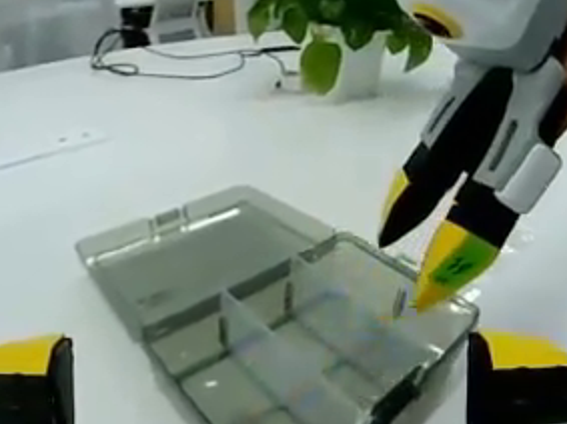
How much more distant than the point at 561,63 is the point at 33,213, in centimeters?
20.7 centimeters
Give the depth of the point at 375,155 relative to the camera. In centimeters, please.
52.7 centimeters
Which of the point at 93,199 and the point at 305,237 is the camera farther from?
the point at 93,199
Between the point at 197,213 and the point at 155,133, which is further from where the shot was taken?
the point at 155,133
